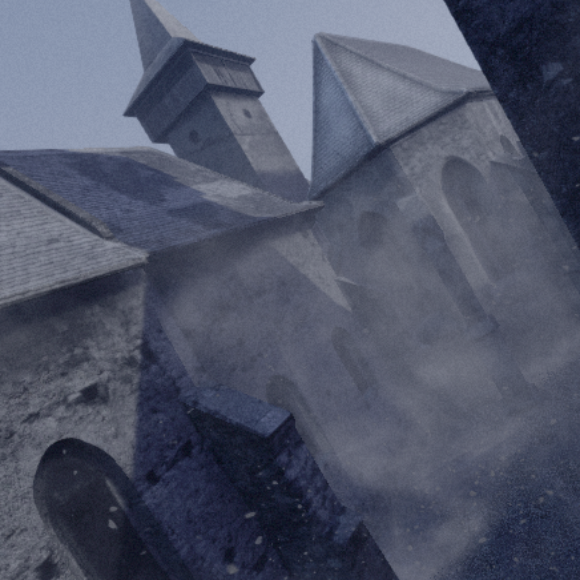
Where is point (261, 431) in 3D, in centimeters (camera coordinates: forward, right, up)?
(607, -38, -200)

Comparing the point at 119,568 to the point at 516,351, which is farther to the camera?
the point at 516,351

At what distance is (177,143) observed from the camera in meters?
18.4

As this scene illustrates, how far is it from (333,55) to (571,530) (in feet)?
43.8

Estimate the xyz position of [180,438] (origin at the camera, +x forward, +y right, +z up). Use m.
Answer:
(6.48, -1.60, -2.20)

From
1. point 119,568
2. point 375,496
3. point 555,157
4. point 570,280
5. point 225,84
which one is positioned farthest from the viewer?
point 225,84

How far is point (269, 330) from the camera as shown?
9.31m

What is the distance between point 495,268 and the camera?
1133 cm

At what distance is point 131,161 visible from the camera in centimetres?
1250

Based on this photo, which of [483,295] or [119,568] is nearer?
[119,568]

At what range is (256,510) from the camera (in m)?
6.64

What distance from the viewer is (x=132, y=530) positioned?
5.86 m

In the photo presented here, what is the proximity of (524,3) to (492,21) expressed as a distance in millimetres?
311

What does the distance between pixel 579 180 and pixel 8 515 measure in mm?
6961

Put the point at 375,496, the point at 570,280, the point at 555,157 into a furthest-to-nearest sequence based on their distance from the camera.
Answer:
the point at 570,280 → the point at 375,496 → the point at 555,157

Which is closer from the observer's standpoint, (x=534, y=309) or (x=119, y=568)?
(x=119, y=568)

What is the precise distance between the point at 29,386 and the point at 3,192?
13.1 ft

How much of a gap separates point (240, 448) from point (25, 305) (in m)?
3.44

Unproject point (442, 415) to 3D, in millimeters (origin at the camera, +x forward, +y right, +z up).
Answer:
(11873, 4413, -3618)

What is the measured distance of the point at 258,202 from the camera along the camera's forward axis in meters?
11.6

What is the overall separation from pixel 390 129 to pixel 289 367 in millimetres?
6697

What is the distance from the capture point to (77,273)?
20.0ft

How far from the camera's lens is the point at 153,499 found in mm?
5857
